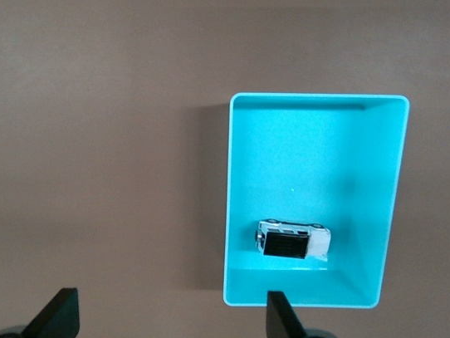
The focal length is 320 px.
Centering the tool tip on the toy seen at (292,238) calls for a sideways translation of 16.5 cm right.
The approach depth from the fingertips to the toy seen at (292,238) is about 33.3 cm.
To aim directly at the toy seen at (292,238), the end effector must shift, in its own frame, down.
